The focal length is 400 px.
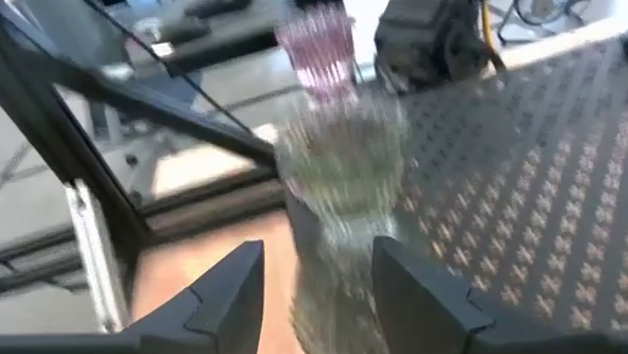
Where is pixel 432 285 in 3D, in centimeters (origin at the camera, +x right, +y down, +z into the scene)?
(2.2, 2.0, 7.6)

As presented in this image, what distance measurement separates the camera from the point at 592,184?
0.195 m

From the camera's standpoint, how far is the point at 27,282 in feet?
1.345

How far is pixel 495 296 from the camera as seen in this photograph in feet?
0.529

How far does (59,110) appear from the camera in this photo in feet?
1.049

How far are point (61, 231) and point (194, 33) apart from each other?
0.468 m

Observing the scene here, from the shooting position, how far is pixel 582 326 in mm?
146

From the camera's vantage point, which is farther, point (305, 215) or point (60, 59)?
point (60, 59)

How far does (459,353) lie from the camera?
0.211 feet

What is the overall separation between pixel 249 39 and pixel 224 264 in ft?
2.384

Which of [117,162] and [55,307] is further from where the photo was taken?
[117,162]

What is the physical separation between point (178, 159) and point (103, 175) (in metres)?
0.188

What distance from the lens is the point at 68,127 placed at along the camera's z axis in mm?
330

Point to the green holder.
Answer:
(343, 171)

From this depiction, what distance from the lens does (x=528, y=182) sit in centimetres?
20.5

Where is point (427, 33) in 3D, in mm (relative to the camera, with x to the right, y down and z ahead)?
(98, -124, 352)

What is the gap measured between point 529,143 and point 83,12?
6.979 feet

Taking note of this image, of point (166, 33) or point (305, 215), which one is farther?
point (166, 33)
